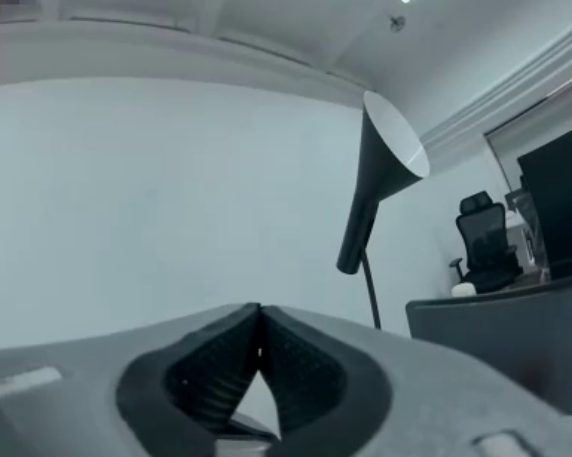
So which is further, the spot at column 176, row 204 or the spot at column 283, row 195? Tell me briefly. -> The spot at column 283, row 195, by depth.
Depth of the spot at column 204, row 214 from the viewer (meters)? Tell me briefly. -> The spot at column 204, row 214 sits about 1.13m away.
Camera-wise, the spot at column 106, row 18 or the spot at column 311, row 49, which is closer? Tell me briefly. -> The closer one is the spot at column 106, row 18.
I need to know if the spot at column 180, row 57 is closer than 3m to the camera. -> yes
